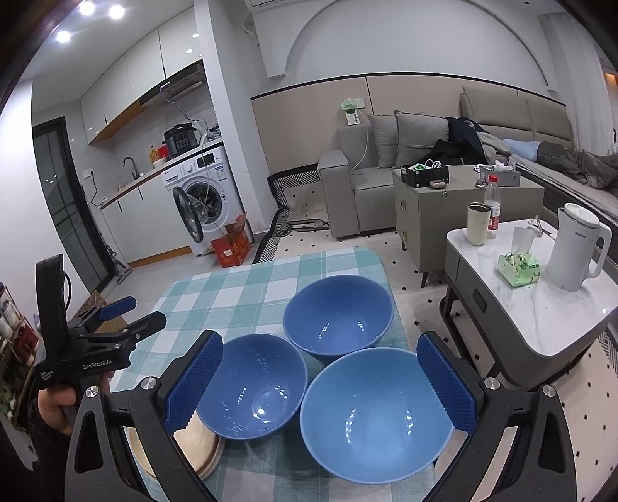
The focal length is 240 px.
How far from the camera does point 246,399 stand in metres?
0.321

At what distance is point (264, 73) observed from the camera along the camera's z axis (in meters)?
1.567

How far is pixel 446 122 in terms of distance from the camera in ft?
4.399

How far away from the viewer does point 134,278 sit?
2015 mm

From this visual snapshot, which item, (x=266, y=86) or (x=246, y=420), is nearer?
(x=246, y=420)

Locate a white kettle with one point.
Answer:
(576, 251)

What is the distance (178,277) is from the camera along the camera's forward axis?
1.762 metres

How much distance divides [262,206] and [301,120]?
0.873m

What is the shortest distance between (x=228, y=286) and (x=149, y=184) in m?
1.841

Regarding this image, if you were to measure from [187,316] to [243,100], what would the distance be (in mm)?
1813

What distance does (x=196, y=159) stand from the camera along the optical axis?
148.5 centimetres

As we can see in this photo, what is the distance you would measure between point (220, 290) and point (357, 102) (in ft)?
6.304

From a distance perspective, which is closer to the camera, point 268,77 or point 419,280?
point 419,280

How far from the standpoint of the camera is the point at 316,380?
26.1 centimetres

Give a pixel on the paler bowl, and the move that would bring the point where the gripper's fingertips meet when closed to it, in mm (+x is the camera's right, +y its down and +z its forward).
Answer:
[375, 417], offset (72, 164, 136)

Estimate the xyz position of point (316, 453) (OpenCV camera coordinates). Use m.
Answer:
(-0.003, 0.188, 0.186)

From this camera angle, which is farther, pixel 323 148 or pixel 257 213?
pixel 323 148

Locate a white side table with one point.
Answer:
(541, 309)

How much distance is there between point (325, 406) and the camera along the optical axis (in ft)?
0.832

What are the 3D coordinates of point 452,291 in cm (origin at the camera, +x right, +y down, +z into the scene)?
(51.3, 9.3, 81.6)
